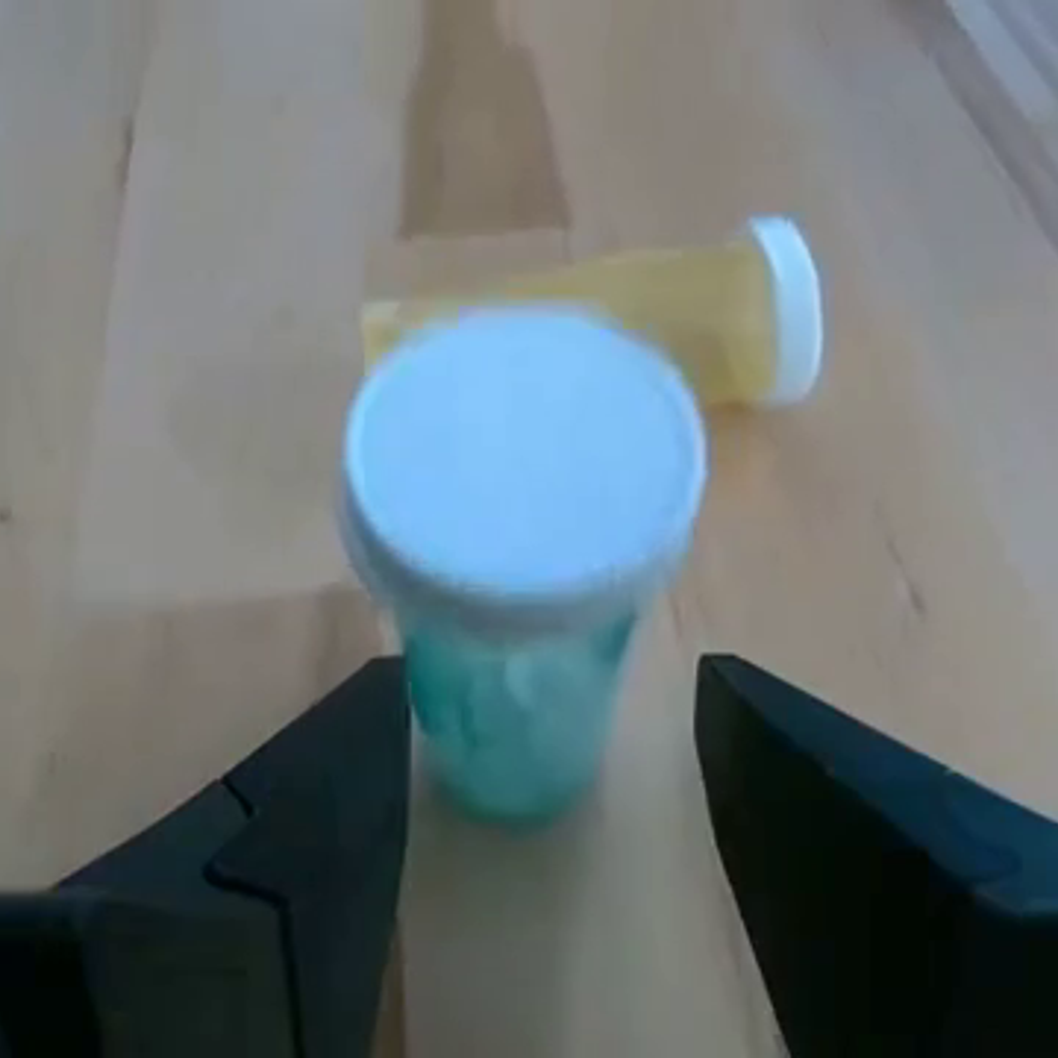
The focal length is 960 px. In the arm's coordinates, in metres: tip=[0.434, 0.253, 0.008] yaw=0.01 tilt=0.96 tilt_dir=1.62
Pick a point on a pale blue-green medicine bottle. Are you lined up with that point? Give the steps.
Pale blue-green medicine bottle: pixel (527, 436)
Where the gripper would land if lowered vertically: (568, 691)
Offset right in the image: about -0.004 m
Offset up in the image: about -0.003 m
Image right, in the arm's axes = (cos(yaw), sin(yaw)) = (cos(0.01), sin(0.01)) = (1.000, 0.010)
Image up, in the arm's axes = (-sin(yaw), cos(yaw)) = (-0.010, 1.000)
Move = offset right * image right + offset up * image up = -0.004 * (1.000, 0.010) + (-0.003) * (-0.010, 1.000) = (-0.004, -0.003) m
Target = tip + move = (0.434, 0.253) + (-0.004, -0.003) = (0.430, 0.250) m
Length of the move = sqrt((-0.004)^2 + (-0.003)^2) = 0.005 m
Lined up (within 0.02 m)? 0.005 < 0.02, so yes
